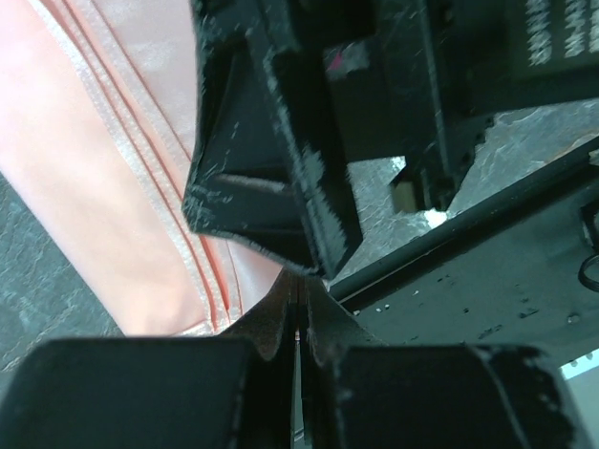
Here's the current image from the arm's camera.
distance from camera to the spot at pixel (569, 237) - 0.22 m
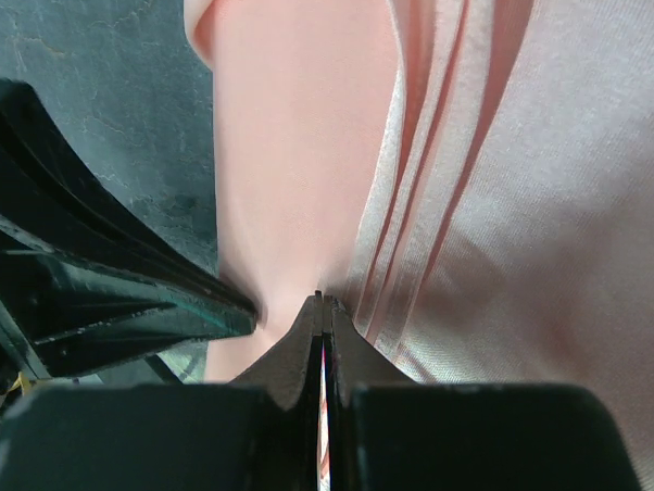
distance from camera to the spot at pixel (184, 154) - 0.19 m
